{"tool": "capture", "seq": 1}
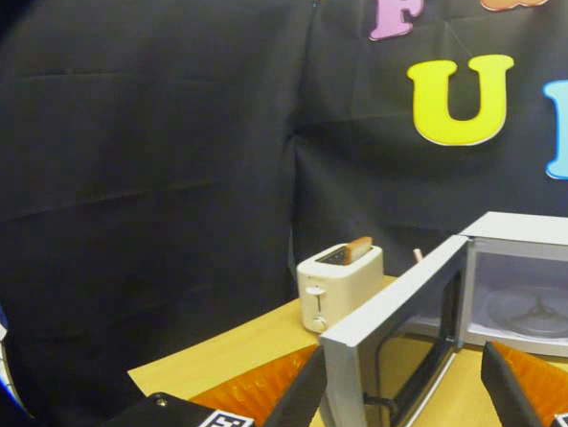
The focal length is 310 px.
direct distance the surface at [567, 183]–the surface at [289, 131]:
91 centimetres.
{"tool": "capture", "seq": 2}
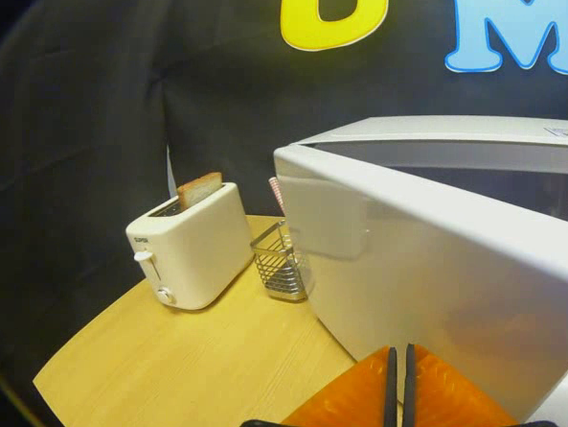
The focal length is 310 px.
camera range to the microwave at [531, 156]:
19 centimetres.
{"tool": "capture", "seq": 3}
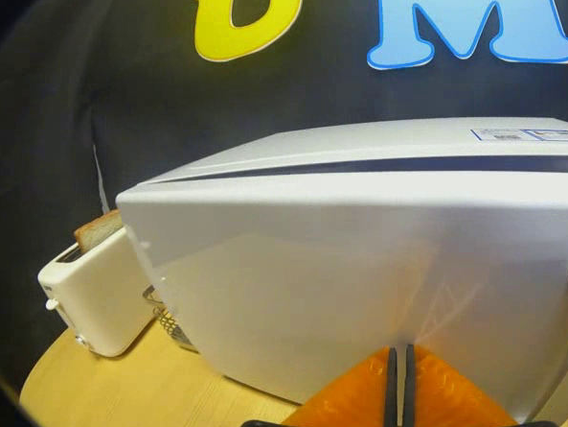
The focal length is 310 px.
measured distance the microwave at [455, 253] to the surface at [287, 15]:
61 centimetres.
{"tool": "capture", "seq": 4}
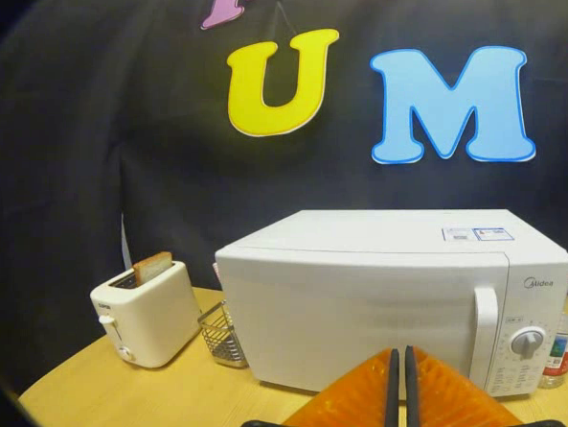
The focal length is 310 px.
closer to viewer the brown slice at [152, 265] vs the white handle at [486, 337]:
The white handle.
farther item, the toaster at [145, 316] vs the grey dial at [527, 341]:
The toaster.
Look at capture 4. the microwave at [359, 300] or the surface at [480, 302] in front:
The surface at [480, 302].
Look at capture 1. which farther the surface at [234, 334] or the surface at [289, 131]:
The surface at [289, 131].
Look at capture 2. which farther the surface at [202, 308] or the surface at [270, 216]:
The surface at [270, 216].
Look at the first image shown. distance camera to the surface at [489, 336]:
40 centimetres.
